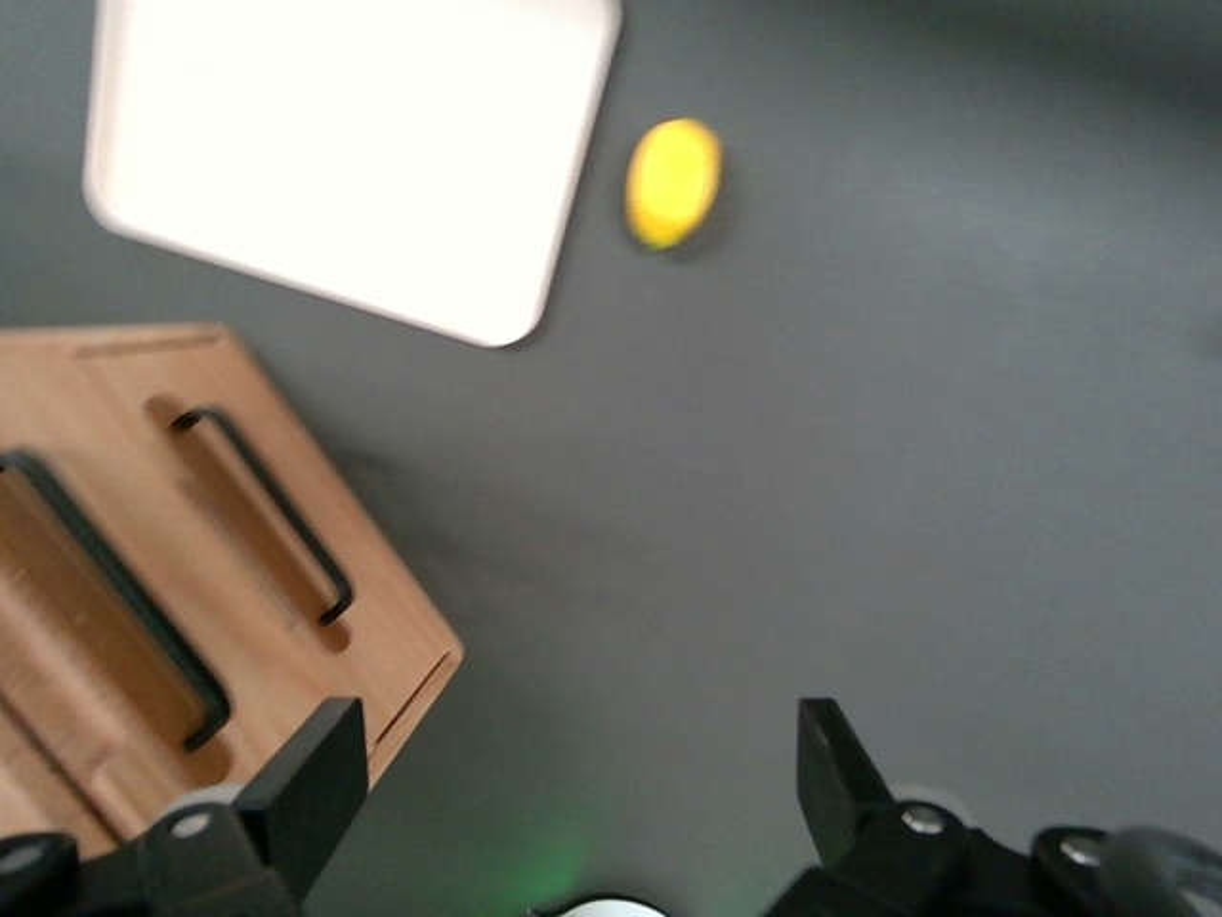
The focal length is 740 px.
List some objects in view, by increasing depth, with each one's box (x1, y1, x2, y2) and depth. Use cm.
- wooden drawer box: [0, 325, 462, 839]; 42.6 cm
- yellow lemon: [624, 118, 722, 250]; 49.2 cm
- white tray: [84, 0, 621, 346]; 54.9 cm

